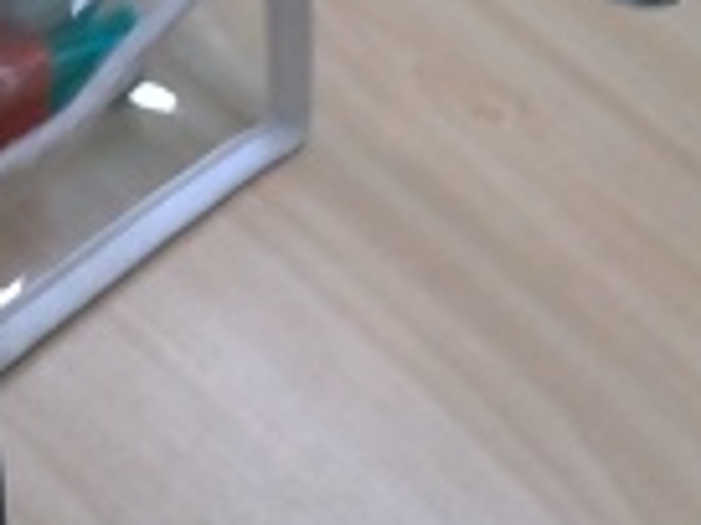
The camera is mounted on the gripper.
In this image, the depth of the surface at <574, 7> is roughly 0.351 m.
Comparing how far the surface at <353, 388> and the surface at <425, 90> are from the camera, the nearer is the surface at <353, 388>.
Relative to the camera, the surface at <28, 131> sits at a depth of 0.254 m.
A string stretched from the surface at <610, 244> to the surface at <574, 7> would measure 0.090 m.
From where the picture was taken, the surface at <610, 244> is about 0.298 m away.
